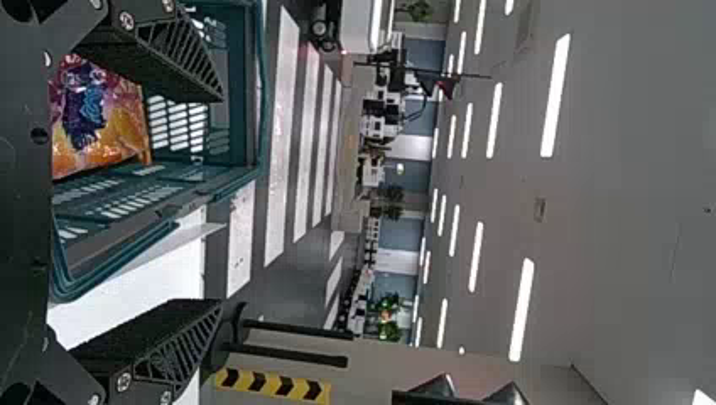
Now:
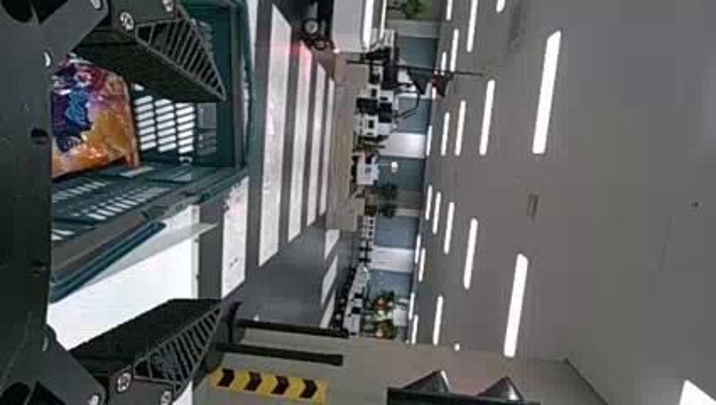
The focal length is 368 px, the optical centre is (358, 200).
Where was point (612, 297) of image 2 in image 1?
[620, 303]
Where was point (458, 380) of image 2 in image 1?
[463, 384]
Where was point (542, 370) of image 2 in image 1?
[548, 376]
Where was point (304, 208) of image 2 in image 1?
[310, 209]
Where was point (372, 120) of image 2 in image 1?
[378, 122]
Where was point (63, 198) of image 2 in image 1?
[77, 196]
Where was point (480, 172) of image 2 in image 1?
[486, 175]
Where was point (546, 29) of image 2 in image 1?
[555, 32]
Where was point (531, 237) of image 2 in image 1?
[537, 240]
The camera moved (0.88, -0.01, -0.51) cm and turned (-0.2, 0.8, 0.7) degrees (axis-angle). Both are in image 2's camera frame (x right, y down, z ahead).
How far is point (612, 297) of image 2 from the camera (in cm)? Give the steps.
In image 1: (620, 303)
Lens distortion: small
With the camera's turn undone = (620, 303) rotated by (0.2, -0.8, -0.7) degrees = (613, 297)
Parallax in x = 613 - 612 = 1 px, too small to triangulate
Depth ≈ 250.9 cm
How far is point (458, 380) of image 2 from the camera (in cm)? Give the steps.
In image 1: (463, 384)
Lens distortion: small
With the camera's turn undone = (463, 384) rotated by (0.2, -0.8, -0.7) degrees = (460, 380)
Parallax in x = 460 - 458 = 2 px, too small to triangulate
Depth ≈ 265.2 cm
